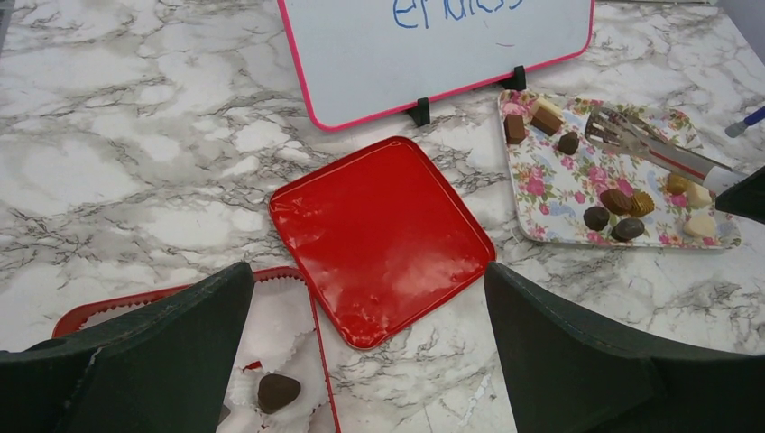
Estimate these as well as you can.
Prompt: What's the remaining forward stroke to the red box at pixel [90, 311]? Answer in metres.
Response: around 0.060 metres

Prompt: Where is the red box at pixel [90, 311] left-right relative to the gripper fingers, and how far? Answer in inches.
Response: left: 8.7 inches

